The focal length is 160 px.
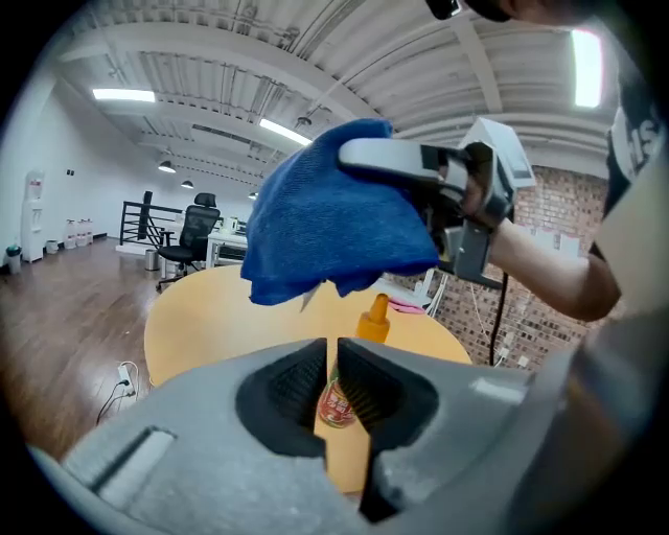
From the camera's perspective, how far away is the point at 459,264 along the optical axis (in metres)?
0.123

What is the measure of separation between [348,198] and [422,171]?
0.218ft

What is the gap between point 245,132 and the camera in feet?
7.502

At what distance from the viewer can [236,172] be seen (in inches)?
175.31

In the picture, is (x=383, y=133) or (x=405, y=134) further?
(x=405, y=134)

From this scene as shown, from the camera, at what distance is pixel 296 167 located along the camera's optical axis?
4.72 inches

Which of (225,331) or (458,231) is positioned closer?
(458,231)

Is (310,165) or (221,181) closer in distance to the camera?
(310,165)

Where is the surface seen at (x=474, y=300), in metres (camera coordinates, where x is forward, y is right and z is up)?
(1.328, 1.484, -0.396)

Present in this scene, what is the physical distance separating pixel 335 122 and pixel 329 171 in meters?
3.057

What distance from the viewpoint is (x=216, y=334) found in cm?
25.2

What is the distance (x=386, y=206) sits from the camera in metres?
0.117

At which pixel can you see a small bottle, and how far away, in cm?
(373, 326), 13.8 cm

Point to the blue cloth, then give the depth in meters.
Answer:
(328,226), 0.117 meters

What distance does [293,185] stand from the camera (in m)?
0.121

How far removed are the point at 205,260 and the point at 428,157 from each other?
2.171 metres

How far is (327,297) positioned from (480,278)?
54.1cm

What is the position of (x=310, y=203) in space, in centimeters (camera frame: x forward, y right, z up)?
(11.8, -1.8, 4.7)

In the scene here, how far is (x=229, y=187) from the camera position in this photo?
4469 mm
